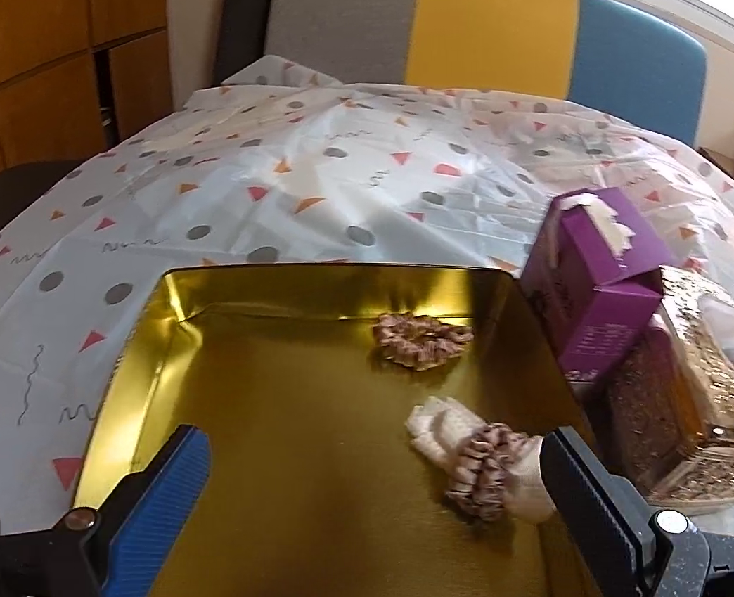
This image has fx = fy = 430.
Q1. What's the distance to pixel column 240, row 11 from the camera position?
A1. approximately 974 mm

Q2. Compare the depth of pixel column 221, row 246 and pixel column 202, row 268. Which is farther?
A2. pixel column 221, row 246

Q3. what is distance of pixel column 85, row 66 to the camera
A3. approximately 886 mm

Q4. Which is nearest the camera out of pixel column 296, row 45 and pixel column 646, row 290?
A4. pixel column 646, row 290

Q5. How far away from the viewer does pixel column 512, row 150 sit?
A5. approximately 754 mm

